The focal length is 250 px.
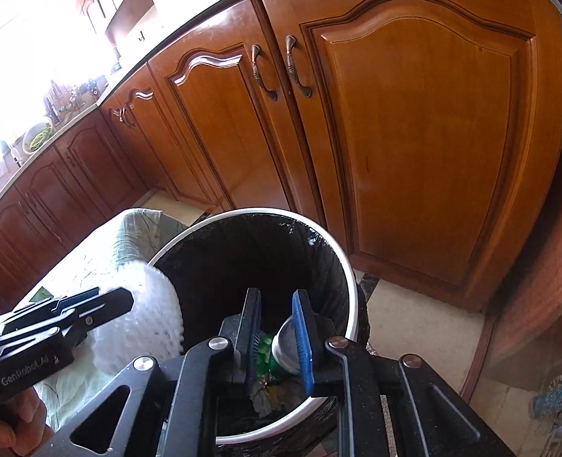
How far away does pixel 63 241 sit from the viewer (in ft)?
3.510

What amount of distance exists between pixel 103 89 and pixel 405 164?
1936 mm

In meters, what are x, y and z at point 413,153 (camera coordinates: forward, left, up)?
(0.330, -0.205, 0.117)

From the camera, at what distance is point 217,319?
10.14 inches

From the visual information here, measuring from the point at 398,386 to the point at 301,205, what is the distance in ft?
1.802

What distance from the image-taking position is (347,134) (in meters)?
0.386

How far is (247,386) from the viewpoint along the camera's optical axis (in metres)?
0.067

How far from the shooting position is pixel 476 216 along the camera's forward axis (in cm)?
31.6

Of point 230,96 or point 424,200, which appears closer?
point 424,200

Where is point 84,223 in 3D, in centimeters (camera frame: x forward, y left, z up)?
(116.8, 121.7, 3.7)

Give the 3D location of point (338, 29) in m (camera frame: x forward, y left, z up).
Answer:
(0.251, -0.083, 0.276)

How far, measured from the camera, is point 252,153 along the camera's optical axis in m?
0.575

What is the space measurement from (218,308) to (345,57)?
373 millimetres

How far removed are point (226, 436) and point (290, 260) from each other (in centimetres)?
16.6

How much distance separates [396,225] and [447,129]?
23.5 centimetres

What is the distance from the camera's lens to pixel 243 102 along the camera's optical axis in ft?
1.504

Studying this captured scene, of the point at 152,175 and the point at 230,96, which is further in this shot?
the point at 152,175

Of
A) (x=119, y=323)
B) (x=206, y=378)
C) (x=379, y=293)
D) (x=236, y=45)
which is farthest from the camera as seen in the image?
(x=379, y=293)

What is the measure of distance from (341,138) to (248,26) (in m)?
0.258

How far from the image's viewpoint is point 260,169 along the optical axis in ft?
1.987

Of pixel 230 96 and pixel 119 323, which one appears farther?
pixel 230 96

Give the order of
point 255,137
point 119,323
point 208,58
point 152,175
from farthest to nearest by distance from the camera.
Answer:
point 152,175
point 255,137
point 208,58
point 119,323

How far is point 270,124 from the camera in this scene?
0.467m
